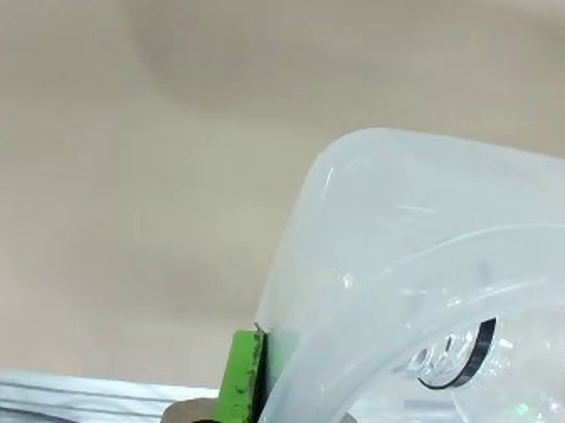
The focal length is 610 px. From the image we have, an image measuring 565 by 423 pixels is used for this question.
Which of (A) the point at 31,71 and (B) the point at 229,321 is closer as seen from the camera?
(A) the point at 31,71

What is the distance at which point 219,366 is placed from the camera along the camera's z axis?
40.7cm

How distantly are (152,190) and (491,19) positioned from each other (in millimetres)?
199

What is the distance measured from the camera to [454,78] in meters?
0.306

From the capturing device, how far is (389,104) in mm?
310

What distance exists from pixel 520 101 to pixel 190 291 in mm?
222

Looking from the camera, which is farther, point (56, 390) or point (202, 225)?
point (56, 390)

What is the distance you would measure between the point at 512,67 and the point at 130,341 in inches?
11.19

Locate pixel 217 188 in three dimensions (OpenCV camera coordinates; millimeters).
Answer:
(-34, -12, 323)

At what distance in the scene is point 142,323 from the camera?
1.216ft

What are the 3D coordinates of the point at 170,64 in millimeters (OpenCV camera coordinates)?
(-52, -70, 278)

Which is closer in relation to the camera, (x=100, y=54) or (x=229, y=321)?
(x=100, y=54)

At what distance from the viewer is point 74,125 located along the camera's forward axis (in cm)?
28.7

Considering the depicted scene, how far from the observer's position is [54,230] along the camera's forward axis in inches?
12.62

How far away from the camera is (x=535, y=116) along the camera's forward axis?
329mm

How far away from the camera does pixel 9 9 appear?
247 mm

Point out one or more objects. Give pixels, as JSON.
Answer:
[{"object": "bottle", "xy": [564, 417]}]

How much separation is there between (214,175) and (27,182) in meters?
0.099
